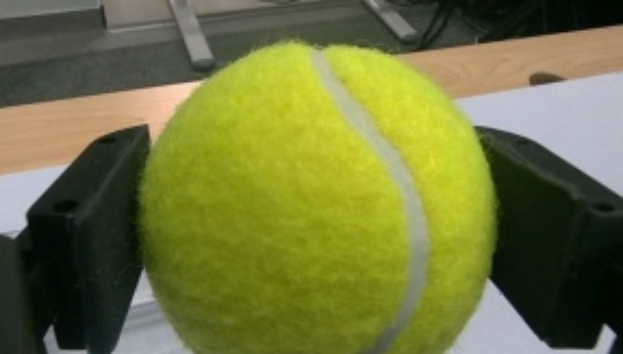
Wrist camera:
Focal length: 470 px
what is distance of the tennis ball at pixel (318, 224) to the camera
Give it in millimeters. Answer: 74 millimeters
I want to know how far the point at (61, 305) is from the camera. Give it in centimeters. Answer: 7.7 centimeters
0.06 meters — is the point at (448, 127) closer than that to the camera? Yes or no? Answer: no
